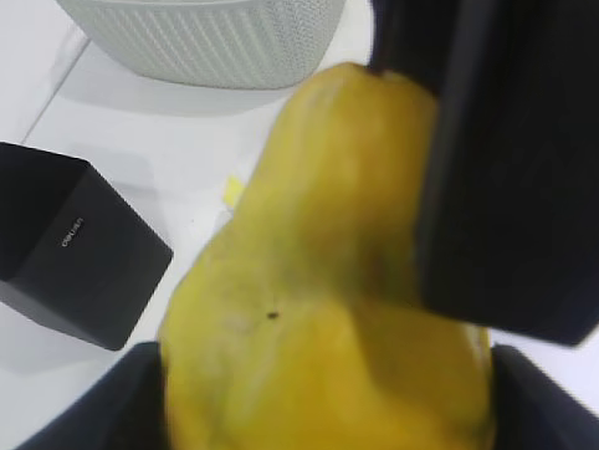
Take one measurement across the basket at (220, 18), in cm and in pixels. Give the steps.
True size ≈ 18.9 cm
Opposite edges: (73, 18), (338, 18)
Size in the image = 338 − 73 = 265 px
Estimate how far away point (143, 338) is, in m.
0.378
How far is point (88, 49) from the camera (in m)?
0.535
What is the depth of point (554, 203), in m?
0.065
